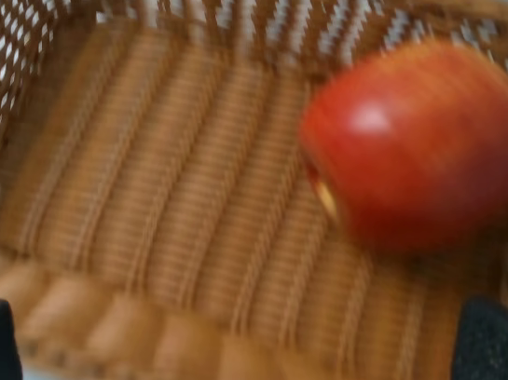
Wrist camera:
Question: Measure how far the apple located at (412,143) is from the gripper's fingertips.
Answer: about 4.7 inches

